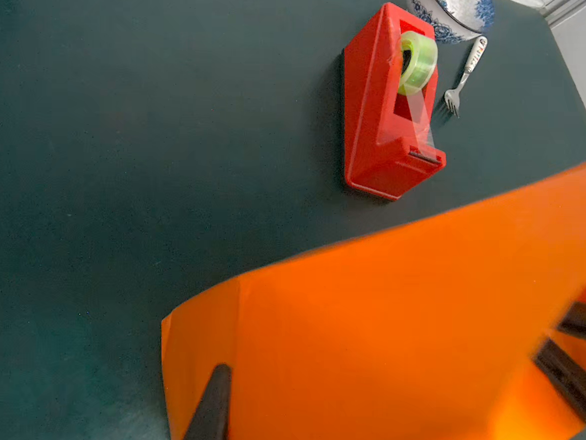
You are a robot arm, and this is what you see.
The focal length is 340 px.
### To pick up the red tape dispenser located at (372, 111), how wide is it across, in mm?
Approx. 78 mm.

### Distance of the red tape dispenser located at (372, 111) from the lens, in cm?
Approx. 29.1 cm.

